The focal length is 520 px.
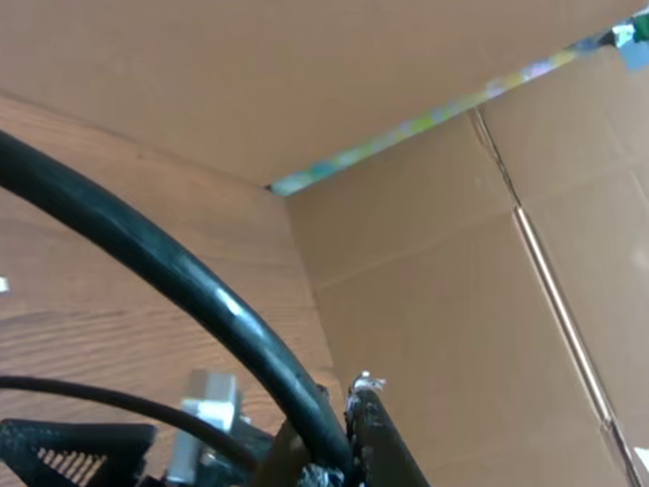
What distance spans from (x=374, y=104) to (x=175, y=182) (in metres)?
0.352

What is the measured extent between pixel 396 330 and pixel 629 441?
423mm

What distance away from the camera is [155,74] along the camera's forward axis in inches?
24.96

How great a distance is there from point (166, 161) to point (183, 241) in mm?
133

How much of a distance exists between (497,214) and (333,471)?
0.921m

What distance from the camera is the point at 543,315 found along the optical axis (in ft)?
2.901

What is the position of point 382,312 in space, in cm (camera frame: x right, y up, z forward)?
(11.4, -13.5, 101.3)

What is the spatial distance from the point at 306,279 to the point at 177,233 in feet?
1.219

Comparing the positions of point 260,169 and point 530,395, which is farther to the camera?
point 260,169

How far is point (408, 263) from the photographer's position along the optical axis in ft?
3.280

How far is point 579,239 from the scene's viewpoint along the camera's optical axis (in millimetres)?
869

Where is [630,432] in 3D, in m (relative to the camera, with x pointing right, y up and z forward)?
(0.492, -0.303, 0.811)

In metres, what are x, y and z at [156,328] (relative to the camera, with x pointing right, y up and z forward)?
(-0.207, -0.105, 0.652)

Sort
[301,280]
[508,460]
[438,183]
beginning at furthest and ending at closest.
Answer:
[301,280]
[438,183]
[508,460]

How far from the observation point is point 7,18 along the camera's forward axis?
49.5cm

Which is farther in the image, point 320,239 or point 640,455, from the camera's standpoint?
point 320,239

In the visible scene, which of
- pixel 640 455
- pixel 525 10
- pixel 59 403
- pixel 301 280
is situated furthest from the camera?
pixel 301 280

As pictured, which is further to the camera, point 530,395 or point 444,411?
point 444,411

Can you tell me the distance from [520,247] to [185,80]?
62.3 centimetres

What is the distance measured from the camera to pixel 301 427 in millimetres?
72

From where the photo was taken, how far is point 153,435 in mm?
298

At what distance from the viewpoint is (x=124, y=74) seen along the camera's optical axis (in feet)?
2.029

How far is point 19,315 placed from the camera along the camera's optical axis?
503 millimetres
